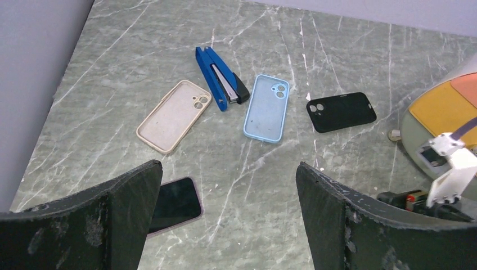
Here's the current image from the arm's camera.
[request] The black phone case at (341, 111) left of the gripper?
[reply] No.
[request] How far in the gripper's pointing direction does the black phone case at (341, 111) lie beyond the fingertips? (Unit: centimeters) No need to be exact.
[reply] 29 cm.
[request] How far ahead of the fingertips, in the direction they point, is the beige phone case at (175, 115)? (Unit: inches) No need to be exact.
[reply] 10 in.
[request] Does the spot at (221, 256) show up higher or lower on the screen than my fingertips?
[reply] Lower.
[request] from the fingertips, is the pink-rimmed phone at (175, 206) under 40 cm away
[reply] Yes.
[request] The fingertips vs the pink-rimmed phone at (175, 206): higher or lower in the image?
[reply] Higher.
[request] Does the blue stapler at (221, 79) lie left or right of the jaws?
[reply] Left.
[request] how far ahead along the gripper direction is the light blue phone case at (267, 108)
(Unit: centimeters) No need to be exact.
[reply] 28 cm.
